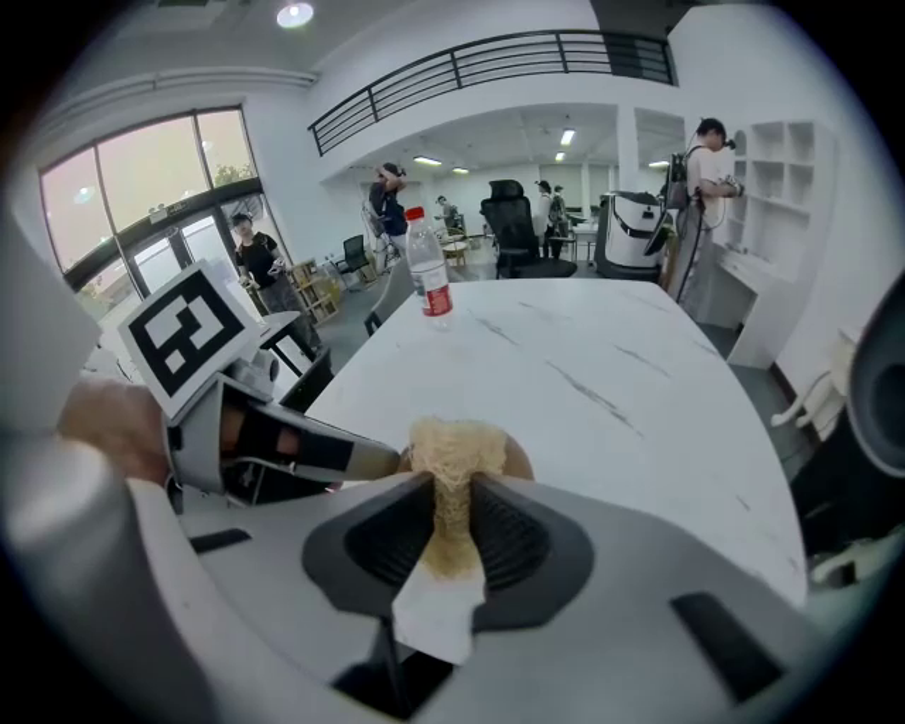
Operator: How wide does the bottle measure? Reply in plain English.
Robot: From the image, the width of the bottle is estimated at 6.1 centimeters.
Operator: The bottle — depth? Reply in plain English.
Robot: The estimated depth of the bottle from the camera is 33.4 centimeters.
